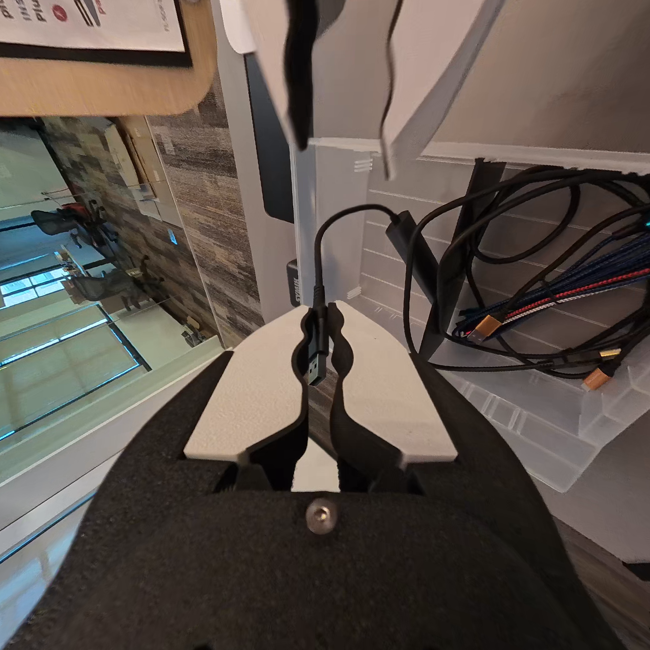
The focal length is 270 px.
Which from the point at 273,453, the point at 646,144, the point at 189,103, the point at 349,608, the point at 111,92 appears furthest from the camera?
the point at 189,103

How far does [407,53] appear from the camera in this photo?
80mm

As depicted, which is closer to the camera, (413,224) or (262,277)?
(413,224)

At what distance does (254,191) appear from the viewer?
0.44m

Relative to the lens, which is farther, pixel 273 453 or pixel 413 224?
pixel 413 224

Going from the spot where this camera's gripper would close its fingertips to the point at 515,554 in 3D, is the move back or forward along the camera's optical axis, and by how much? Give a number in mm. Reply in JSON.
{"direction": "back", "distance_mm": 98}

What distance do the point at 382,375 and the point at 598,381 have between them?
9.96 inches

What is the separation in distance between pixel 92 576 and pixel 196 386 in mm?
43

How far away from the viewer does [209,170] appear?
179.2 centimetres

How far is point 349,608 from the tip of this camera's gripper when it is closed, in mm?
116

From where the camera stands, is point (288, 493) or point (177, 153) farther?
point (177, 153)

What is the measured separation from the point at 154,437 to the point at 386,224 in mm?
305

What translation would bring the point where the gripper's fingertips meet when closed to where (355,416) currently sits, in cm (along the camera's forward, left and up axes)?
(-7.2, -0.9, -3.3)

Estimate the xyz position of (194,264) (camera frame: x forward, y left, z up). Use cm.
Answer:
(281.9, 134.9, 62.8)

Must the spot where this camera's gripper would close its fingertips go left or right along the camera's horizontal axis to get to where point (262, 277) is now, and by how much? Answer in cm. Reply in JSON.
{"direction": "left", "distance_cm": 12.7}

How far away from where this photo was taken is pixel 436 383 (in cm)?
8.3

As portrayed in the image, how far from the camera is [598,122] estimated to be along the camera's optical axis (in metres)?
0.18

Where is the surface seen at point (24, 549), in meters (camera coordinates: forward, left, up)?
(2.168, 2.388, -1.783)

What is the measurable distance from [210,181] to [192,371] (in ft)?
6.47

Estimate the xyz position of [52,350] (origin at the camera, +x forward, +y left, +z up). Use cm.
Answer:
(401.7, 401.6, -37.1)

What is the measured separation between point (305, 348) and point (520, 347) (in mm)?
269

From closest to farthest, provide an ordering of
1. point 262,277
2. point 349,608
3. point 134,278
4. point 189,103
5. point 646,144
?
point 349,608
point 646,144
point 189,103
point 262,277
point 134,278

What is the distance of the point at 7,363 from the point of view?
3.82 m

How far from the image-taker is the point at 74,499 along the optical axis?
2368 mm

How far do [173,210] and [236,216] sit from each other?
3.583ft

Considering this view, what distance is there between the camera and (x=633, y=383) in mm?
191

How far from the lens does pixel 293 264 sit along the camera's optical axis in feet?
1.23
